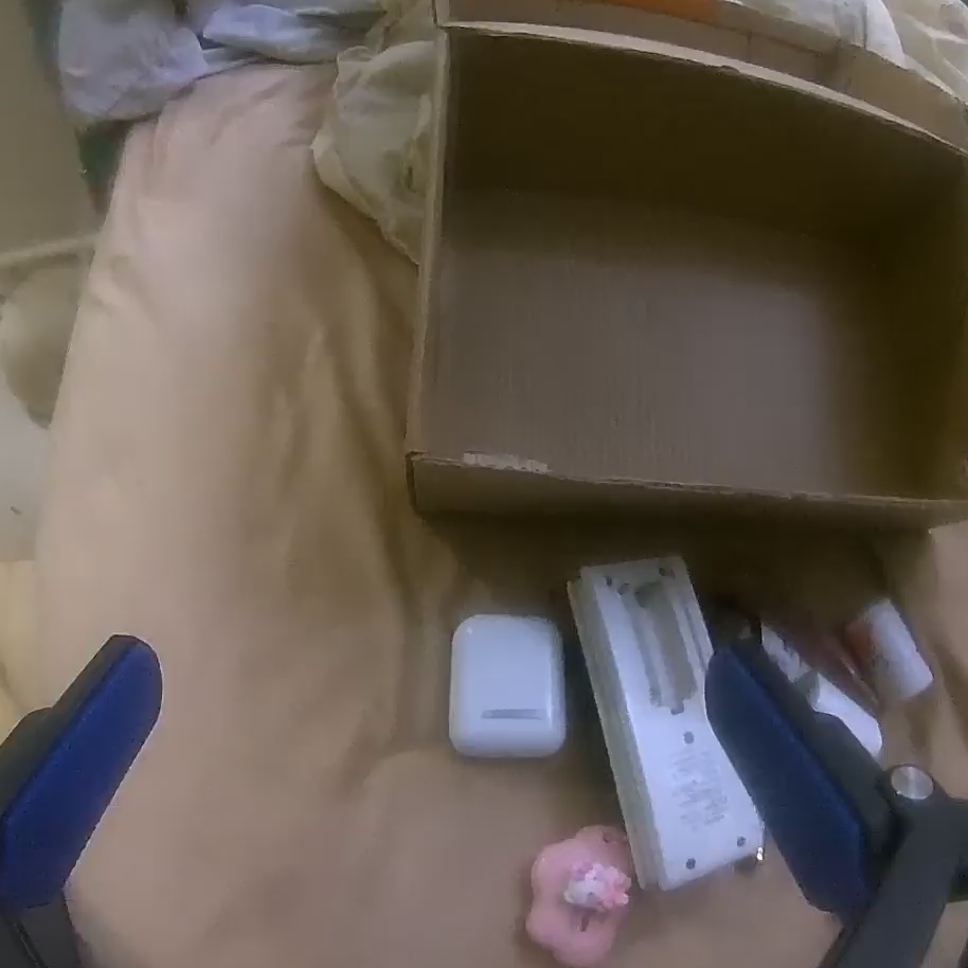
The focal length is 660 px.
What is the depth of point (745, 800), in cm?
18.1
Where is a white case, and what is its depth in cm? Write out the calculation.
Location: (507, 688)
Edge pixels: (450, 686), (565, 686)
Size in the image = 565 - 450 = 115 px
Real size ≈ 4.1 cm
Depth = focal length × real size / size in the image = 660 × 4.1 / 115 = 23.5 cm
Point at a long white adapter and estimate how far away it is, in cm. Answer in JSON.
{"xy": [664, 726], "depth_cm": 19.7}
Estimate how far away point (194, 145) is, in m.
0.416
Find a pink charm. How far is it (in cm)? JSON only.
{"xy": [579, 895], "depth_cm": 17.9}
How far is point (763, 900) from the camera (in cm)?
18.7
